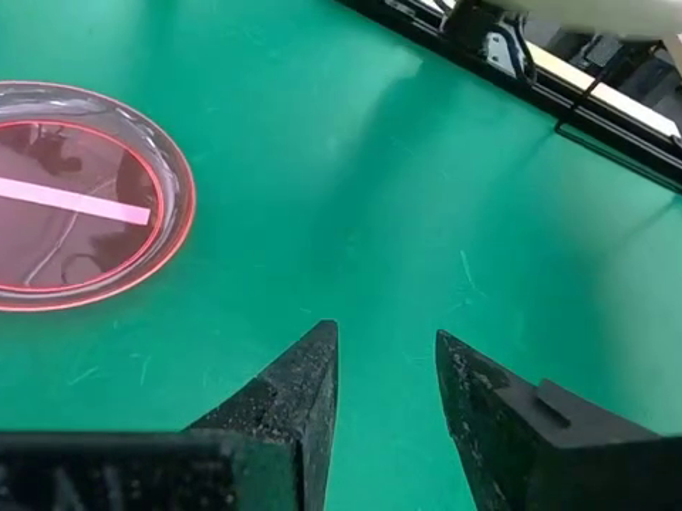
(1) From the viewpoint of this shot, is the surface at (155, 310) under 16 cm away? Return JSON.
Solution: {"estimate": false}
(2) Camera distance of the surface at (554, 165)? Use cm. Return JSON.
Solution: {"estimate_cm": 48.9}
(3) Could you figure out which of the surface at (475, 118) and the surface at (135, 359) is farther away? Return JSON.
Solution: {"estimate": "surface at (475, 118)"}
(4) camera to the surface at (499, 267) distance pls
Use cm. Return JSON.
Solution: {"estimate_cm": 36.2}
(5) At what distance from the camera does the surface at (584, 393) appear? Use cm. Return JSON.
Solution: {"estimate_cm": 31.9}
(6) Estimate depth: the surface at (506, 366). Use cm. Return JSON.
Solution: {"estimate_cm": 30.8}
